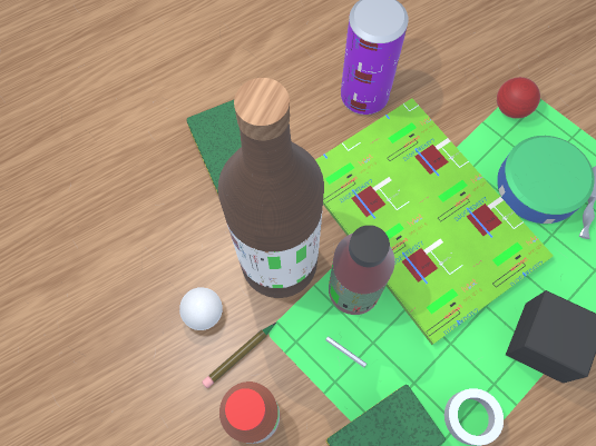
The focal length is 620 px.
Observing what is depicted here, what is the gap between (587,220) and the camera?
618 mm

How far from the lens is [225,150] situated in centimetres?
62.9

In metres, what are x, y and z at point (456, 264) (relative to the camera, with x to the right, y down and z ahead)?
(0.153, 0.040, 0.602)

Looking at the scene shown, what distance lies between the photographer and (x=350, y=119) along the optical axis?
0.668 meters

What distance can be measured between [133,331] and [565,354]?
38.8cm

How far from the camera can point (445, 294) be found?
1.941 ft

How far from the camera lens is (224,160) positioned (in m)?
0.625

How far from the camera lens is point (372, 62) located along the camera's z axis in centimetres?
57.6

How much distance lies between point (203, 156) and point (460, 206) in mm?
265

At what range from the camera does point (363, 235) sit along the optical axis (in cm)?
47.1

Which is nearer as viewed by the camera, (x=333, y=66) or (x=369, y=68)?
(x=369, y=68)

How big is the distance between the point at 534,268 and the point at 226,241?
0.985 feet

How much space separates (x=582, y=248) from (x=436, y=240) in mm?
144

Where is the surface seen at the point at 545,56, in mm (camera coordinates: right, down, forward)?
(276, -187, 695)

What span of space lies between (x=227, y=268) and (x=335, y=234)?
0.373 ft

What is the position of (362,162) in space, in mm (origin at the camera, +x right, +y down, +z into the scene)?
(67, -62, 639)

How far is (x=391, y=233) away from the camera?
0.613 meters

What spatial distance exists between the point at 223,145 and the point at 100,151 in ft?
0.452

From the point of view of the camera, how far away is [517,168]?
60.9 cm
